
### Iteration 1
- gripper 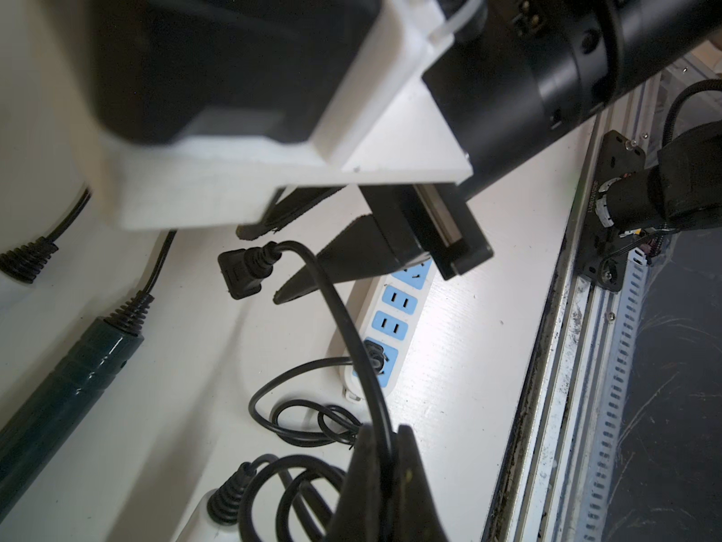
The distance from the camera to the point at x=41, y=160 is 256 millimetres.
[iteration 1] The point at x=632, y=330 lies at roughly 367 millimetres from the camera.
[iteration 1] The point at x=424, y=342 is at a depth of 309 millimetres.

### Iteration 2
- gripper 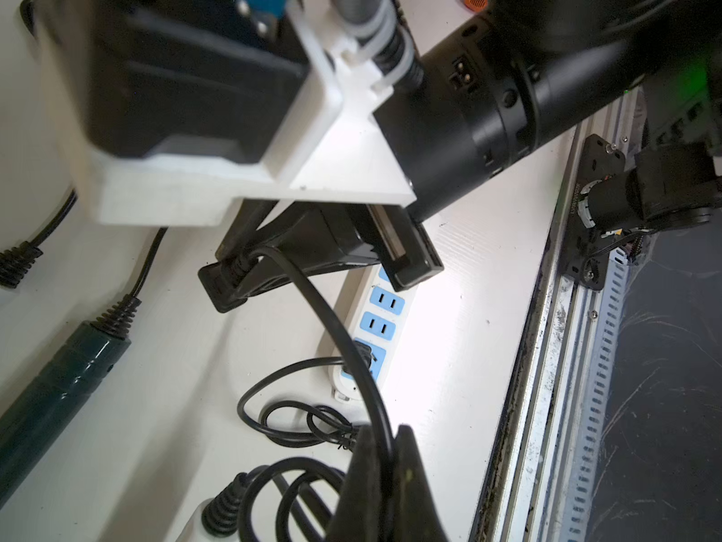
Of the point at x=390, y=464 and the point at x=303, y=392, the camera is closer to the point at x=390, y=464.
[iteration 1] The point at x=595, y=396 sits 345 millimetres from the camera.
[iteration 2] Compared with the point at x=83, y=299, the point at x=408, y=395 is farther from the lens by 54 millimetres.
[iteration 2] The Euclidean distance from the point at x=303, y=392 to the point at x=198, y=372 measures 89 millimetres.
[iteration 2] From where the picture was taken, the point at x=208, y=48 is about 50 millimetres away.
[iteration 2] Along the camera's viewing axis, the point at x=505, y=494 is 323 millimetres out.
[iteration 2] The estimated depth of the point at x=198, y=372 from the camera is 267 millimetres.
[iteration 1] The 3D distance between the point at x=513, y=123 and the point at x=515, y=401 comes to 317 millimetres.
